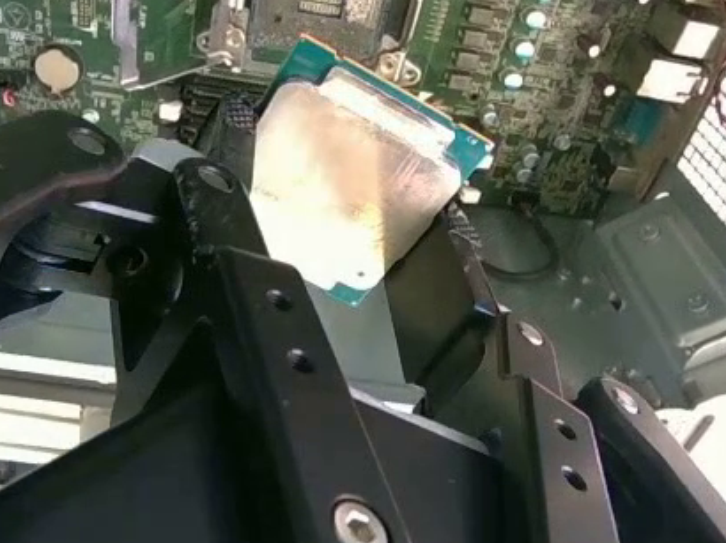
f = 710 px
Query: Going by depth from the camera, is the surface at <48, 352> the nearer one relative to the surface at <622, 177>? True or false?
Result: true
Query: Please report the distance between the lens and the surface at <544, 168>. Measure in centimeters. Answer in a sentence.
Result: I'd estimate 35.8 cm.
Query: Identify the one closer to the camera: the surface at <280, 478> or the surface at <85, 126>. Tell me briefly.
Result: Closer: the surface at <280, 478>
Query: Of the surface at <208, 501> and the surface at <133, 331>, is the latter farther from the camera? True or false?
Result: true
Query: Report the point-to-point distance between the surface at <48, 352> and the surface at <133, 331>. Measure in centimeters. Answer in a sentence.
Result: That's roughly 13.4 cm.
Query: What's the straight distance from the surface at <622, 177> over to the surface at <85, 126>? Measure in centimeters. Tell me briefly.
Result: Close to 28.5 cm.
